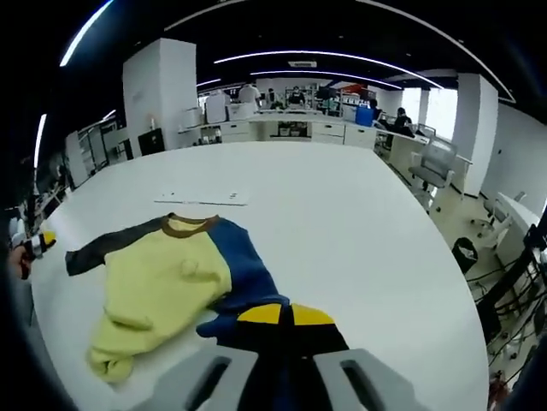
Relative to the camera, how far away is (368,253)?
0.880 ft

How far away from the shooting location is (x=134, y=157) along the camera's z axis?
2247mm

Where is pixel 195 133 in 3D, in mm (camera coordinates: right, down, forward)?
(-1493, -1501, 2598)

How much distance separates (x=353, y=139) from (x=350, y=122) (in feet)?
1.38

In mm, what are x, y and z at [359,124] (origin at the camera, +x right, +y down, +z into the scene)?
(1008, -1245, 1962)

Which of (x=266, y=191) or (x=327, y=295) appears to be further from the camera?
(x=266, y=191)

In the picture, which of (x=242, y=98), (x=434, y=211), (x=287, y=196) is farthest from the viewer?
(x=242, y=98)

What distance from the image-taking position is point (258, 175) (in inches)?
20.45

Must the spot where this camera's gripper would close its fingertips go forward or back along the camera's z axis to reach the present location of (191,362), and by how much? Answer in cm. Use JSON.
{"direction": "back", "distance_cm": 8.2}

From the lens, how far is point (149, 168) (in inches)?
27.89

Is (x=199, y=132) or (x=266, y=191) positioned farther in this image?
(x=199, y=132)

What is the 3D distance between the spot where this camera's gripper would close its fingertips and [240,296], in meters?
0.11

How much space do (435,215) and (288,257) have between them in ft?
7.54

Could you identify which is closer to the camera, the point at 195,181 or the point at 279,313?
the point at 279,313

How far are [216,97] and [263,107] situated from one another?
3436 mm

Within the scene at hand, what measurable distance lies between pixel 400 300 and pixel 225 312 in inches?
9.06

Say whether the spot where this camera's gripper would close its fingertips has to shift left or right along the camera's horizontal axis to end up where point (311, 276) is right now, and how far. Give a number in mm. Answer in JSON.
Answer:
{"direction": "right", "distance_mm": 30}

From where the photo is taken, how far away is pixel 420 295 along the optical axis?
0.19 meters

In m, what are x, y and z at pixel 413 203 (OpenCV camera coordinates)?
(0.354, -0.046, 0.393)

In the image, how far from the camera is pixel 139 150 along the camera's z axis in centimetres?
216.1

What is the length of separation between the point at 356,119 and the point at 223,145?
1.93 metres

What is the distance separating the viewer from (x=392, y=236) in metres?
0.30

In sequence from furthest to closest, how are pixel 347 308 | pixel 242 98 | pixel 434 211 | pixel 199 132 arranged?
pixel 242 98, pixel 199 132, pixel 434 211, pixel 347 308

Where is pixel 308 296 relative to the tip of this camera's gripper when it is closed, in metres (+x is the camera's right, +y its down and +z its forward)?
(0.023, 0.042, 0.086)

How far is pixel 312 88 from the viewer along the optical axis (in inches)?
193.94

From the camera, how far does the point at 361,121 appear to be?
191.7cm

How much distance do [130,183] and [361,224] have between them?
0.87m
